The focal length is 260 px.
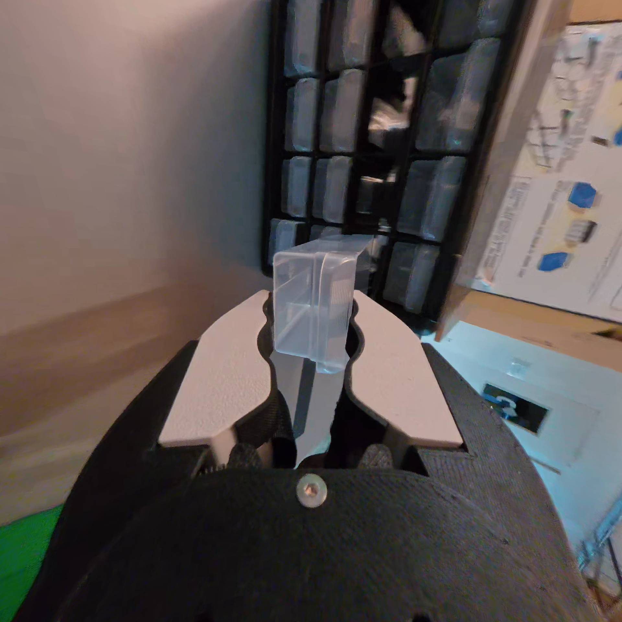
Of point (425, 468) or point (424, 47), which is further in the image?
point (424, 47)

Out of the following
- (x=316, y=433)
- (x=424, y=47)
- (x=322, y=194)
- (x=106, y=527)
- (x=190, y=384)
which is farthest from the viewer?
(x=316, y=433)

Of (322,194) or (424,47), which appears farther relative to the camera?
(322,194)

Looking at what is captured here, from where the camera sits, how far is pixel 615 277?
11.64 inches

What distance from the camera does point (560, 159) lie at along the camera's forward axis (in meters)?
0.29

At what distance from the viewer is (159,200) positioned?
0.22 metres

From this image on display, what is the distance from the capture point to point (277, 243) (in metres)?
0.27

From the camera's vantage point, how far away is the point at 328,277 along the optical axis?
0.11 metres

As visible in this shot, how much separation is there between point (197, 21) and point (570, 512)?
594.2cm

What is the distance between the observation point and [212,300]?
0.29m

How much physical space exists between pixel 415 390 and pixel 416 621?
4.6cm

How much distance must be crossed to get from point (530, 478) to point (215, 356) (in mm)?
87

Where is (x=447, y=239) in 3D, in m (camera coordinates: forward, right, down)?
(0.189, 0.099, -0.052)

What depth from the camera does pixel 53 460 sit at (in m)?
0.22

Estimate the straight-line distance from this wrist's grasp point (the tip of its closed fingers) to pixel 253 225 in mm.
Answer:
192

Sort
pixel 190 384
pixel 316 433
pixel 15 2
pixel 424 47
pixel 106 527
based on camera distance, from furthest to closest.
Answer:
pixel 316 433, pixel 424 47, pixel 15 2, pixel 190 384, pixel 106 527

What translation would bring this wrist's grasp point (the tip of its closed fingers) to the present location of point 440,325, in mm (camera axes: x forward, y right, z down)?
(64, 104, 20)

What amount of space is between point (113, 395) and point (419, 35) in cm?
37.7

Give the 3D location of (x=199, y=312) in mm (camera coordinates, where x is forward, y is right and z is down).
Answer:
(283, -121, 2)

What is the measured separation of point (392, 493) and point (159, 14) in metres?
0.30

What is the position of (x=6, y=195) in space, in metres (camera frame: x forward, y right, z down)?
(0.155, -0.181, -0.069)

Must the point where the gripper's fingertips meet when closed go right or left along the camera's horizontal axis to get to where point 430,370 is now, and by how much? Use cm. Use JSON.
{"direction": "right", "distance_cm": 3.8}

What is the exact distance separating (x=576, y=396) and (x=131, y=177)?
5.06 meters

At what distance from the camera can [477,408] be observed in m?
0.07

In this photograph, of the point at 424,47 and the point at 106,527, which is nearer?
the point at 106,527

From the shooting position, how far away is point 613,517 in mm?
3237

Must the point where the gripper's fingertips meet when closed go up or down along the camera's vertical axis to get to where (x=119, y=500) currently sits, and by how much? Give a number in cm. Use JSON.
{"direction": "down", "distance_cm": 4.6}
